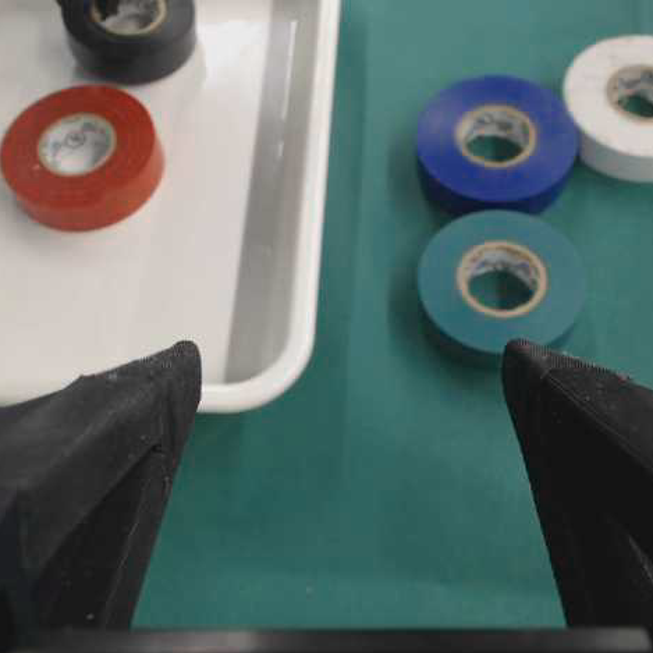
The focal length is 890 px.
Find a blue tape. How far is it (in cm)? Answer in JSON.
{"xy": [464, 184], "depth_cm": 39.8}
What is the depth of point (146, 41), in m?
0.442
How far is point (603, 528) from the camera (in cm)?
13.0
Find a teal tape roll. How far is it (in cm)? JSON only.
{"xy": [507, 251], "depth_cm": 38.3}
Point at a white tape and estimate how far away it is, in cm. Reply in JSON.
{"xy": [646, 98], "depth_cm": 43.7}
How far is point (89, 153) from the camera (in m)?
0.433
